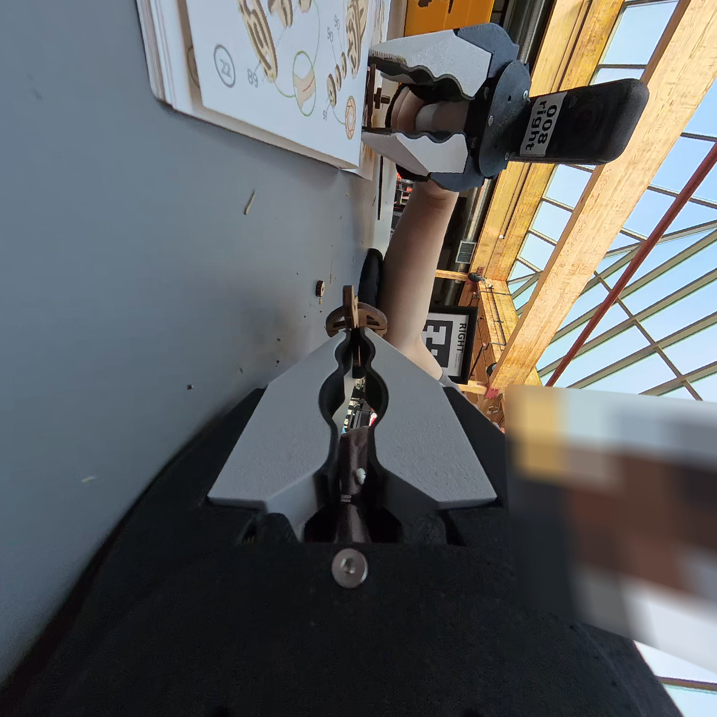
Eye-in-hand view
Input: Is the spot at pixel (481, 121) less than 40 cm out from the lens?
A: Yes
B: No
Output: A
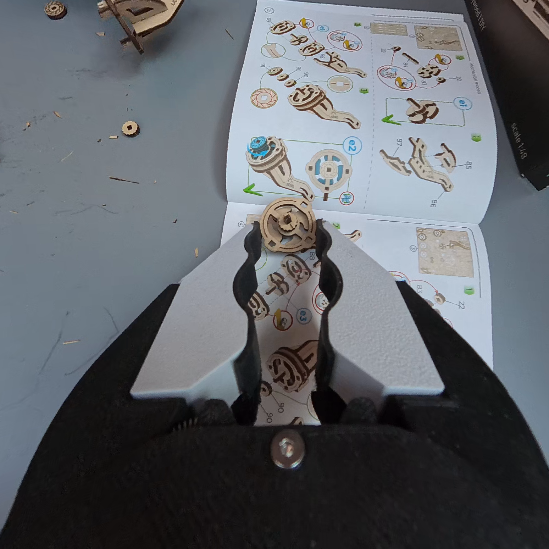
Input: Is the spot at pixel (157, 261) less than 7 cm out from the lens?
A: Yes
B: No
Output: B
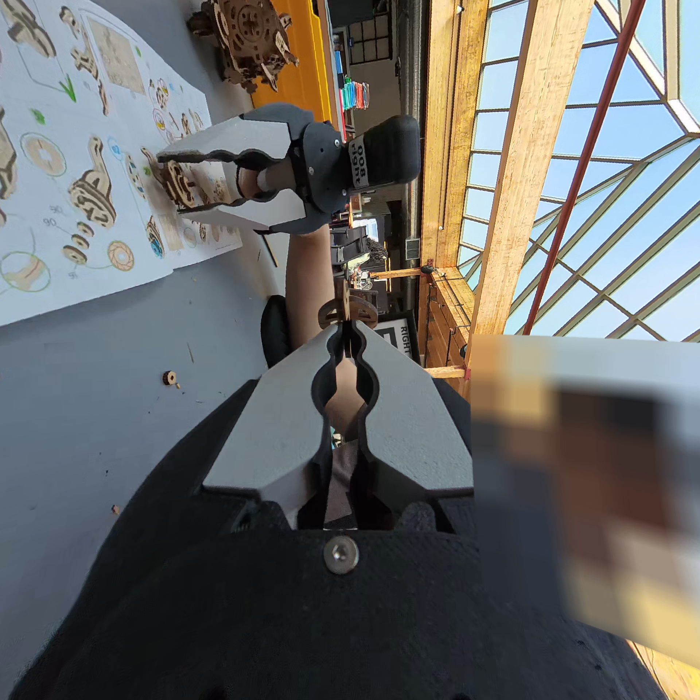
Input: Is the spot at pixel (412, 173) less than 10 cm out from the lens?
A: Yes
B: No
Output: B
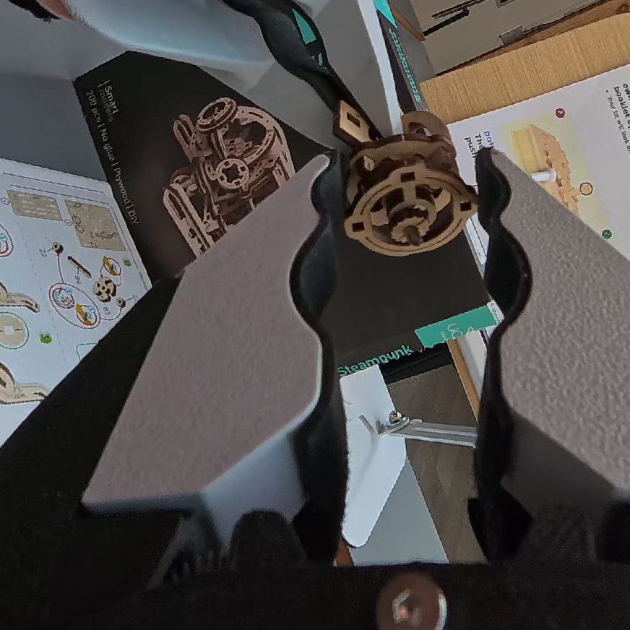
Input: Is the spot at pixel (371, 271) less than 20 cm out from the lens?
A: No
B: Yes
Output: A
